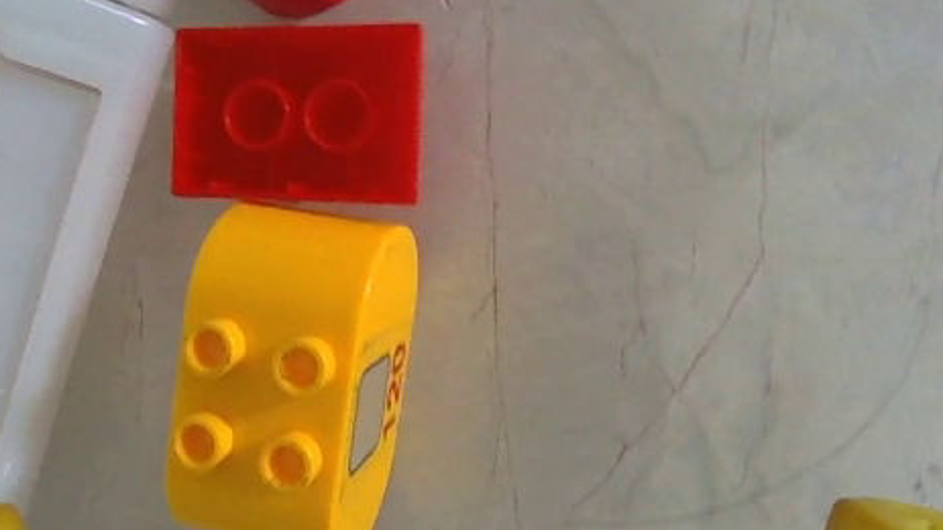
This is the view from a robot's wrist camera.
Is the flat red brick at <300, 113> too wide to fit between gripper fingers opened all the way to 2 cm? Yes or no?
Answer: Yes.
Which direction on screen, down or up, brings the yellow brick at <290, 382> to the flat red brick at <300, 113>?
Answer: Up.
left or right: which way must the yellow brick at <290, 382> shift to be centred horizontally in the frame?
Answer: Right.
Picture the camera frozen in place: which way must the flat red brick at <300, 113> move to reach the horizontal centre of the image?
Answer: Right.
